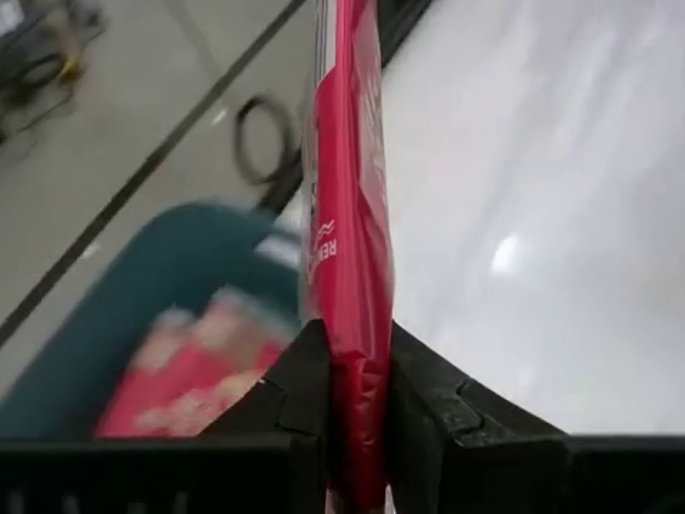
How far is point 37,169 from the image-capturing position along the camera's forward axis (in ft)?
6.617

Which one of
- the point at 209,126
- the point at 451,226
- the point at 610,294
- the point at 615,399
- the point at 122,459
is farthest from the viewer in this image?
the point at 209,126

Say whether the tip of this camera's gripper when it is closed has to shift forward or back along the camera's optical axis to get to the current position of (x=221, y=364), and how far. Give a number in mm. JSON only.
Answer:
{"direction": "forward", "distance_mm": 167}

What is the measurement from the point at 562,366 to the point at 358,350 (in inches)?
12.54

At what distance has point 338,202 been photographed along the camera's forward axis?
0.097m

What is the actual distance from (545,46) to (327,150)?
1.783 feet

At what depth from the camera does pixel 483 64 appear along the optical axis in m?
0.541

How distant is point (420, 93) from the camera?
530 millimetres

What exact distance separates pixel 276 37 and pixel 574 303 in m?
2.311

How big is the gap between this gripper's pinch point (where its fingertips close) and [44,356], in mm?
264

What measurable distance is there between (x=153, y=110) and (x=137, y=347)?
2.068m

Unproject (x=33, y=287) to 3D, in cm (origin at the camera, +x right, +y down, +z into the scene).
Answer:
(-115.8, 11.5, 165.5)

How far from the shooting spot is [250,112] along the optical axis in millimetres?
2043

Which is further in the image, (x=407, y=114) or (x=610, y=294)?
(x=407, y=114)

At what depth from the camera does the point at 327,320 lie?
0.088 meters

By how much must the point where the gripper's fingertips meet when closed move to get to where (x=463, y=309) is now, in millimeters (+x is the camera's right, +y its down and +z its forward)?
(94, 23, 275)

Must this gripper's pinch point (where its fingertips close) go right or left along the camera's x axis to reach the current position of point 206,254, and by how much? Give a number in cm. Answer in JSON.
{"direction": "left", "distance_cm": 11.1}

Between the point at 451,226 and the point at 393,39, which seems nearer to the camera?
the point at 451,226

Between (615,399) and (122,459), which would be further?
(615,399)

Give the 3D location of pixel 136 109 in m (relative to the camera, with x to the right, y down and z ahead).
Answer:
(-0.987, -0.706, 2.154)

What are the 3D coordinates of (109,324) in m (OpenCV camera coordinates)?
(-0.165, 0.048, 0.317)

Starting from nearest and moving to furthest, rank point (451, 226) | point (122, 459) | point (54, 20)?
point (122, 459) < point (451, 226) < point (54, 20)

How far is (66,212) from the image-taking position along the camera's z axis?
1.840 m

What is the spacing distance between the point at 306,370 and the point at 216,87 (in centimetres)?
232.2

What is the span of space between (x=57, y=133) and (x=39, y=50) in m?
0.813

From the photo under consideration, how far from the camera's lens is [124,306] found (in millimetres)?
325

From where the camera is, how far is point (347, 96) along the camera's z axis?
10.8 cm
